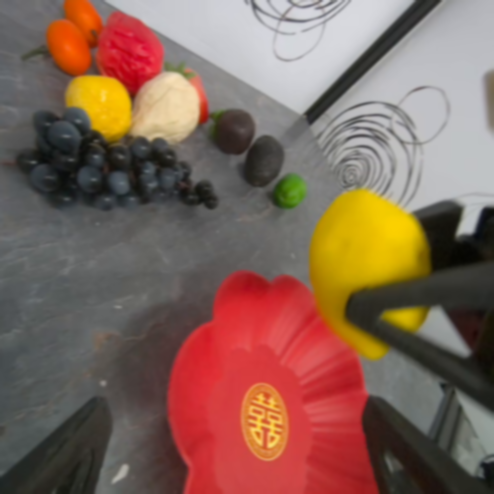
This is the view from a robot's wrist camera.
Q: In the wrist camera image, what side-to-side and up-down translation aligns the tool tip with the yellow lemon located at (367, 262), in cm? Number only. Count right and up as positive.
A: 6.5, 2.1
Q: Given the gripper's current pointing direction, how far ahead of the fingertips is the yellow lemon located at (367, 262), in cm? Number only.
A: 5.8
